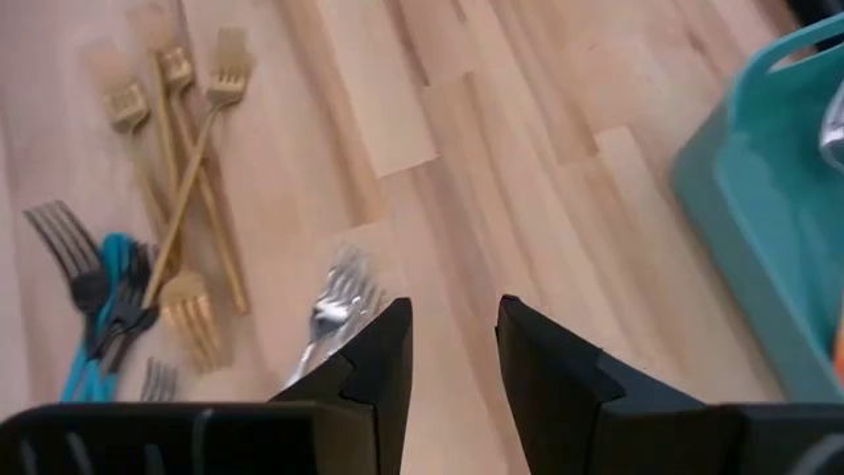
Is the silver fork at x=347, y=304 located at the right of the gripper, in this picture? Yes or no?
Answer:
No.
The teal bin at x=757, y=186 left of the gripper? Yes or no?
Answer:
No.
What advance is still needed to bring the fingertips level with the teal bin at x=757, y=186?
Answer:
15.1 cm.
how far forward must the claw go to be level with the silver fork at x=347, y=304
Answer:
12.5 cm.
